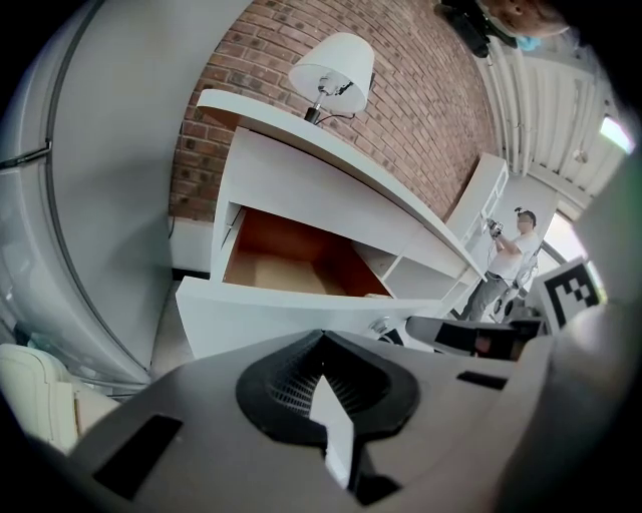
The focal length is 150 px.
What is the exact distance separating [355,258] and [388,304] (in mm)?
250

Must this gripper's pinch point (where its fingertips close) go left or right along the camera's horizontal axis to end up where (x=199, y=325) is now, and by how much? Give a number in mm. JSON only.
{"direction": "left", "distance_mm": 98}

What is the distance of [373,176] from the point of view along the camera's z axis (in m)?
0.12

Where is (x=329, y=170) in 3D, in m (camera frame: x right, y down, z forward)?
(0.010, -0.094, 0.158)

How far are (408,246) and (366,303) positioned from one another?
8.76 inches

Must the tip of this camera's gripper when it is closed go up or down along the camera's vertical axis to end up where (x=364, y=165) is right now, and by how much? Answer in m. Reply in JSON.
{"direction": "up", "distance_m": 0.124}

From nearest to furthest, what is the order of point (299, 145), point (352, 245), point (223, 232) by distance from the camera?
point (299, 145)
point (223, 232)
point (352, 245)

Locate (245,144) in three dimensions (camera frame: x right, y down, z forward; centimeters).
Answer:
(-7.4, -10.7, 12.0)

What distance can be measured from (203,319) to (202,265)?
2.547 feet

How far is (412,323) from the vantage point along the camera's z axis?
0.14 m

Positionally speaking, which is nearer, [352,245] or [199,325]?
[199,325]

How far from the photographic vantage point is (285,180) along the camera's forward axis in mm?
153

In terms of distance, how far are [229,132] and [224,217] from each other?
56.9cm

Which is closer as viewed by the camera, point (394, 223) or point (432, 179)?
point (394, 223)

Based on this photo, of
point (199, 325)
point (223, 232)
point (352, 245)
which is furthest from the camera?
point (352, 245)

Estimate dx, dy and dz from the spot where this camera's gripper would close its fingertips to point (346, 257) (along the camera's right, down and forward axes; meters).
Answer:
(0.061, -0.044, 0.282)

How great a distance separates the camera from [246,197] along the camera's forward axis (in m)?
0.15

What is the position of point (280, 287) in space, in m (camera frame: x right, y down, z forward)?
(-0.078, 0.066, 0.285)

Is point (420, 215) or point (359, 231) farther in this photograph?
point (359, 231)

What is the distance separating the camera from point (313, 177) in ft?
0.52

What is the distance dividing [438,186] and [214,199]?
1624mm

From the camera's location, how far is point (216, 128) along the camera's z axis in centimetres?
40.7

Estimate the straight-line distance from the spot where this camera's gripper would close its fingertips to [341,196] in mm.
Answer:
145

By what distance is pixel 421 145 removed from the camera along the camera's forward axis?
0.77m

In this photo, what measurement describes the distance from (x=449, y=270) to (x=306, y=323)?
1.928ft

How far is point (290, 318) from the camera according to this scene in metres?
0.10

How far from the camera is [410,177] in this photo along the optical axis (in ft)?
2.94
